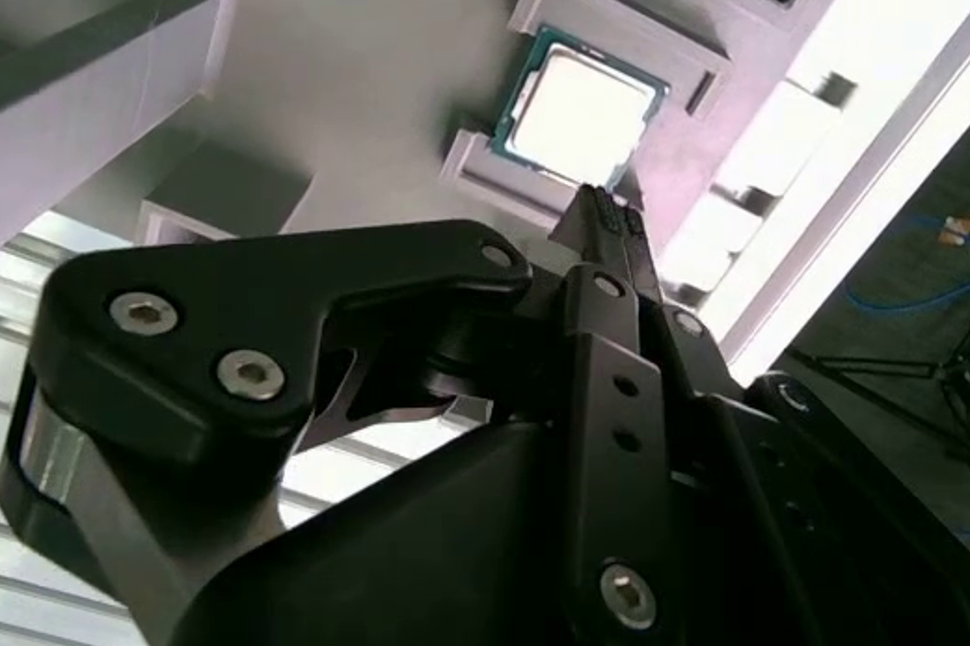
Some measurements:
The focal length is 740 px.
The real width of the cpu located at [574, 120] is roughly 4 cm.
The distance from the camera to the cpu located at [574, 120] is 20 cm.
